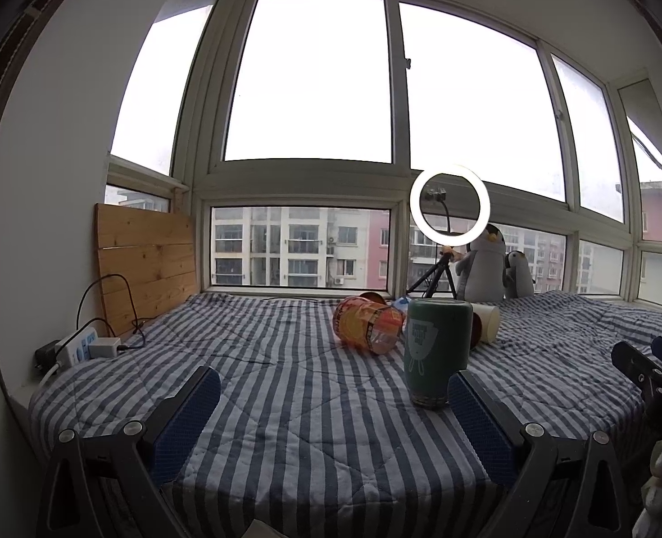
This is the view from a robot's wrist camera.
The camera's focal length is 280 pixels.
Checking: how far is the striped quilt at (288,385) from the green cup at (436,353)? Use centimetres. Return JSON.
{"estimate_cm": 18.1}
Is the green cup at (436,353) farther from the camera than the striped quilt at (288,385), or is it the other way around? Return JSON.
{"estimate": "striped quilt"}
which one is more distant point (279,427) or point (179,75)
Return JSON.
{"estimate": "point (179,75)"}
Which of these two is further from the camera: point (475,372), point (258,232)? Return JSON.
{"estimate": "point (258,232)"}
how far away is point (384,462) from the camera in this shot
Use centimetres. Return JSON.
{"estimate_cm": 19.1}
Now determine: point (289,490) or point (406,353), which is farther from the camera? Return JSON.
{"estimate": "point (406,353)"}
